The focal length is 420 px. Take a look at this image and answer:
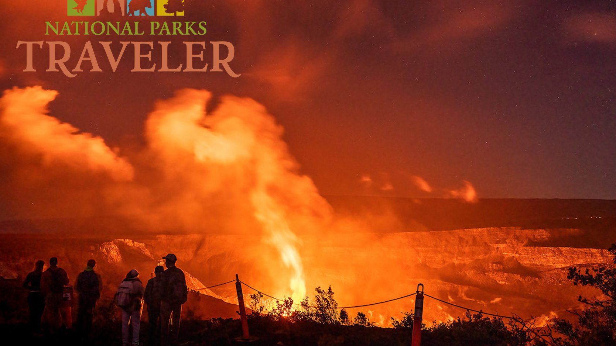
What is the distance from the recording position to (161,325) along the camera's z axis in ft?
33.3

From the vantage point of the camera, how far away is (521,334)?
13.7 m

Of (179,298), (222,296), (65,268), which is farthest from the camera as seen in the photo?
(222,296)

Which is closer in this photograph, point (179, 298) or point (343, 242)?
point (179, 298)

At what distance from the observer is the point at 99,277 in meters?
10.4

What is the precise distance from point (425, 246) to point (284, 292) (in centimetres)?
1550

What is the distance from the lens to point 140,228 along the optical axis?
53072mm

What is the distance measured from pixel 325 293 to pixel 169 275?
10.5m

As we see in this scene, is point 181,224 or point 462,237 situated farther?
point 181,224

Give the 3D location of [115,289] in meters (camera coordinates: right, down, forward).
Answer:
(-12.89, 7.79, 28.16)

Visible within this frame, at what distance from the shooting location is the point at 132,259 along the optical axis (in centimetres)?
3700

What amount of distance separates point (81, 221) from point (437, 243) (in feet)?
186

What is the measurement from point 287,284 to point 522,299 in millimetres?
21432

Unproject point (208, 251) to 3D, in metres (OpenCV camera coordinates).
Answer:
(-10.32, 8.18, 43.95)

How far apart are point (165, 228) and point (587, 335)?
154 feet

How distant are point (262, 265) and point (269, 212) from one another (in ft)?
18.5

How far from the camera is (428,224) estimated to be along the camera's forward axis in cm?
5480

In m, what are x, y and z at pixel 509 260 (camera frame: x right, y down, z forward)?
(19.34, 8.49, 40.89)

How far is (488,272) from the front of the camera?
40909mm

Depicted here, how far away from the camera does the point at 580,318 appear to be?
15.7m

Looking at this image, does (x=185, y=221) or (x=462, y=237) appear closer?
(x=462, y=237)

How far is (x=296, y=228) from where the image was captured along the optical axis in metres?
49.7

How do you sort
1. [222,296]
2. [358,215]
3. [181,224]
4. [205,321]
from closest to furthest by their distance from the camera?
[205,321]
[222,296]
[181,224]
[358,215]
